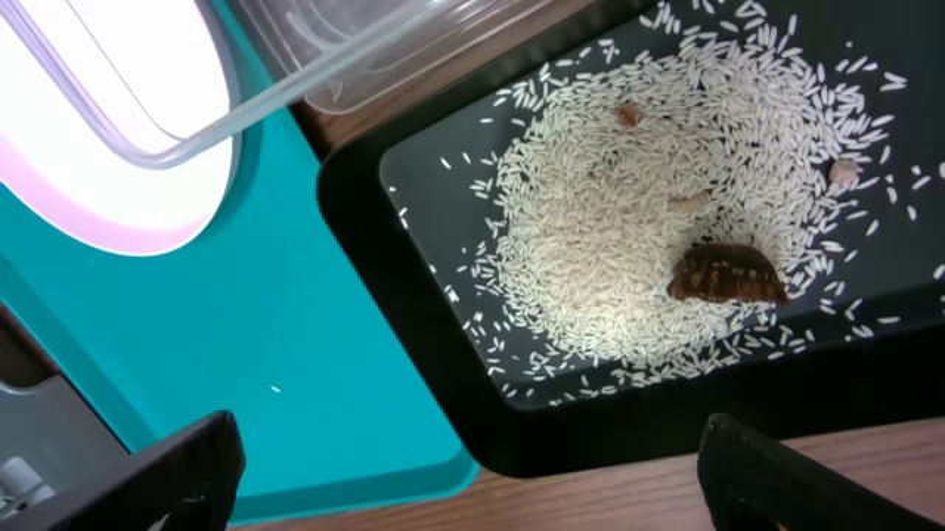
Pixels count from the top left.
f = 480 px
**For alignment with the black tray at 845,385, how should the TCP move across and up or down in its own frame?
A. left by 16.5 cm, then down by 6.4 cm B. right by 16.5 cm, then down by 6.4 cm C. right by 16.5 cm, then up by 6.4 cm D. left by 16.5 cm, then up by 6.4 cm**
B

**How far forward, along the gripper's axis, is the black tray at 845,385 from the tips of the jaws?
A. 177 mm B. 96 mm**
B

